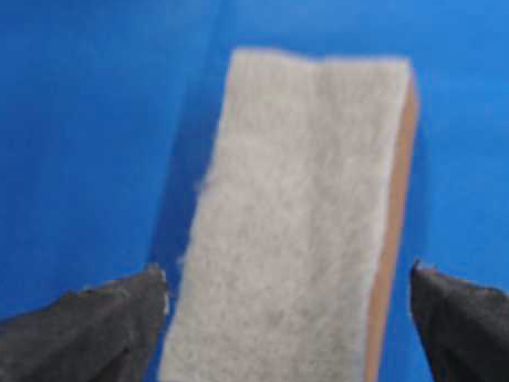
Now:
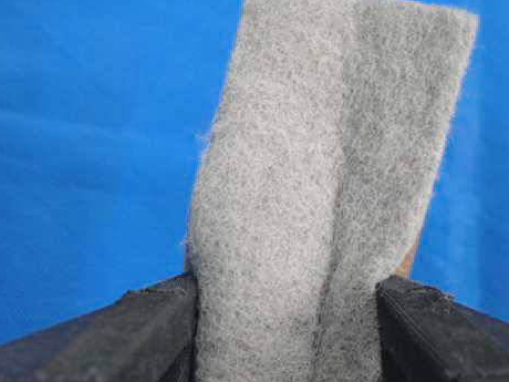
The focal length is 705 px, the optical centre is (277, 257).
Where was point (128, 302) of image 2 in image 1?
on the gripper
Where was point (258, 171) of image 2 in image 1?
moved
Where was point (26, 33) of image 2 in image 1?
out of view
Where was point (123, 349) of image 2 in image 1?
on the gripper
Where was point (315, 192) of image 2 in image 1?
moved
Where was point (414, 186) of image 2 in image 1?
moved
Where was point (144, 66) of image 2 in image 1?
out of view
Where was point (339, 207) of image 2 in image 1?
moved
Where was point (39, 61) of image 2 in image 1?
out of view
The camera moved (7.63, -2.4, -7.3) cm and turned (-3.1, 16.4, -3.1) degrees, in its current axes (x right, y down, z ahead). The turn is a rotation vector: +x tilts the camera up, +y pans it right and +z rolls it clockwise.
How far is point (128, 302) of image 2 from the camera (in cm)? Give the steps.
Match in image 1: it moves with the camera, so can't triangulate
Depth by eye ≈ 12.0 cm
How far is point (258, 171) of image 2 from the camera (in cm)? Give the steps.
Match in image 1: it moved, so can't triangulate
Depth by eye ≈ 14.1 cm
